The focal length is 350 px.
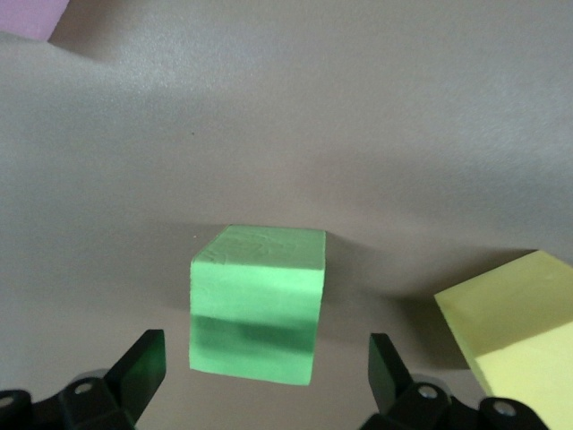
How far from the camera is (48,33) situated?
0.19m

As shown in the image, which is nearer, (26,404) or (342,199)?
(26,404)

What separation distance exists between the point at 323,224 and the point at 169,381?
159mm

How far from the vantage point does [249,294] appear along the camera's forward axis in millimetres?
152

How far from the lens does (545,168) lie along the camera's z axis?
0.18 metres

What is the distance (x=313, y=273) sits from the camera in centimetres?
14.7

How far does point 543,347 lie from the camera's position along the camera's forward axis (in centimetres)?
14.6

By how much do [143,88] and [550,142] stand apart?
8.63 inches

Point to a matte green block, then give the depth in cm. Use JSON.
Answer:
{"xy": [257, 305], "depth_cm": 15.2}

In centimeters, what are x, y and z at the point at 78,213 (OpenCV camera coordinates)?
(-13.3, -0.3, 21.7)

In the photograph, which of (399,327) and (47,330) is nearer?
(399,327)

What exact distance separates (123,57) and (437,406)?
21.5 centimetres

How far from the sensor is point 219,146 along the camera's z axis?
0.645ft

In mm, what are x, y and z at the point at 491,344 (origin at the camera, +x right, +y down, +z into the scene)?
(92, 57, 156)

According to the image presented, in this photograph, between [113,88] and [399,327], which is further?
[399,327]

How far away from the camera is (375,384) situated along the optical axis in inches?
5.45

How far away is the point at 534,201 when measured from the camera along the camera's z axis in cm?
18.6

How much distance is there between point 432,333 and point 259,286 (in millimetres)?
127
